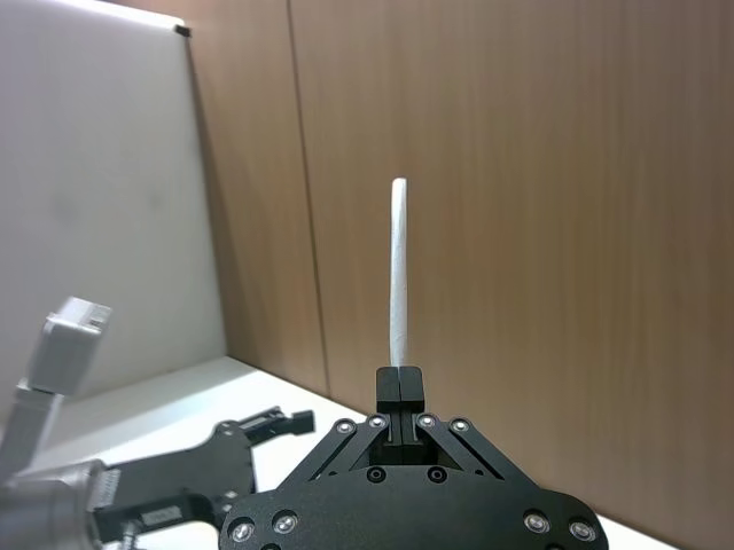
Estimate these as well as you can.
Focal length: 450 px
[request] Need depth of the spot at pixel (630,138) from the camera. Give it in millimeters. A rough figure will do. Just the number.
[reply] 348
[request] I'd like the distance from the camera to the spot at pixel (410,273). Give it in millimeters. A rough figure will do. Just the number.
[reply] 549
[request] Between the spot at pixel (348,180) and the spot at pixel (489,324), what's closest to the camera?
[reply] spot at pixel (489,324)
[request] How far is the spot at pixel (702,425) from me, looking through this camera? Give it in millimeters. A rough figure will do. Just the number.
[reply] 346
[request] How far into the scene is the spot at pixel (671,527), counting from the camera? Give it in millimeters. A rough figure will do. Just the number.
[reply] 378
[request] How far is the spot at pixel (648,424) from where the picture was taken? Give it in millimeters. A rough figure will do. Just the number.
[reply] 376
